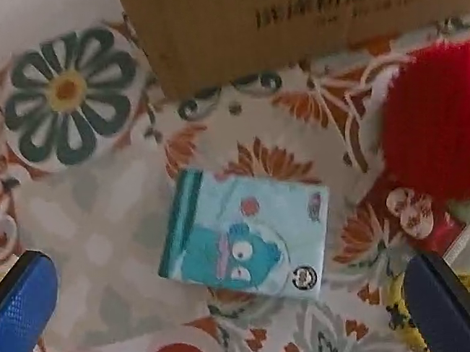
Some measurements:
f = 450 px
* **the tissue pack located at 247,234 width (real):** 7.0 cm.
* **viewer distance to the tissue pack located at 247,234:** 18.8 cm.
